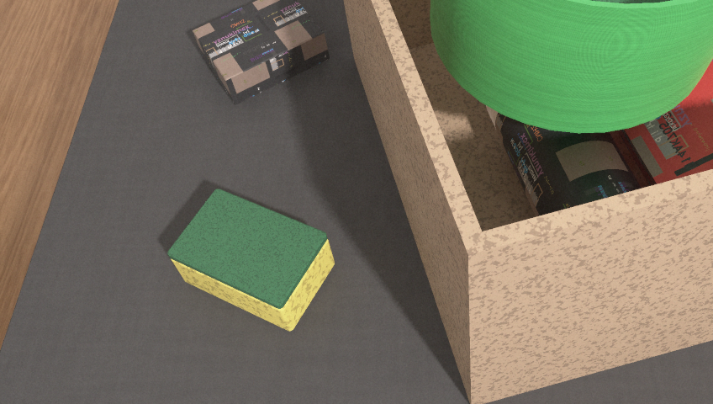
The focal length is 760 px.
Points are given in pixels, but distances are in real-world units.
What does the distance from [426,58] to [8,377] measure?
0.38 meters

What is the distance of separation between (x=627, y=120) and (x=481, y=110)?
163 millimetres

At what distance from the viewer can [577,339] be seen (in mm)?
395

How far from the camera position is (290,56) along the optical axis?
0.59 metres

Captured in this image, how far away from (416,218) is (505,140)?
0.286ft

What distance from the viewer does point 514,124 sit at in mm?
486

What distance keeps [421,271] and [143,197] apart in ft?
0.70

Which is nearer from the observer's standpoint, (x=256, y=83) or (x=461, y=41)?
(x=461, y=41)

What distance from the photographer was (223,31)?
0.61 meters

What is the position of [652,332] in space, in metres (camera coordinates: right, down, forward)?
(0.160, 0.070, 0.411)

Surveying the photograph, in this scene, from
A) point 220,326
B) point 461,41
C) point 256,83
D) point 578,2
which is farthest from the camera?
point 256,83

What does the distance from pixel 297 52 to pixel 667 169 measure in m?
0.29

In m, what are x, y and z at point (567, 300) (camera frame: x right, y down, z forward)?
(0.098, 0.046, 0.355)

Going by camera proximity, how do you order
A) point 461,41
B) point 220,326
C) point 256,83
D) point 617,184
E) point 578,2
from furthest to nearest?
point 256,83 → point 220,326 → point 617,184 → point 461,41 → point 578,2

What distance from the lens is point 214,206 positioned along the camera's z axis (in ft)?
1.64

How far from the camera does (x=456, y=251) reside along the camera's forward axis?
32.9 centimetres

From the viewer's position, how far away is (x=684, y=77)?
15.52 inches

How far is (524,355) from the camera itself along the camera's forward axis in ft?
1.30

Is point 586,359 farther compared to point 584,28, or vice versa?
point 586,359

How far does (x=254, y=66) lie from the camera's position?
0.58 meters

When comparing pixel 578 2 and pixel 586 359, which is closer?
pixel 578 2

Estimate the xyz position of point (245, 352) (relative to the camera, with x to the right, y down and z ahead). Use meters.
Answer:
(-0.070, 0.094, 0.477)

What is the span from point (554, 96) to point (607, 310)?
11.2 cm
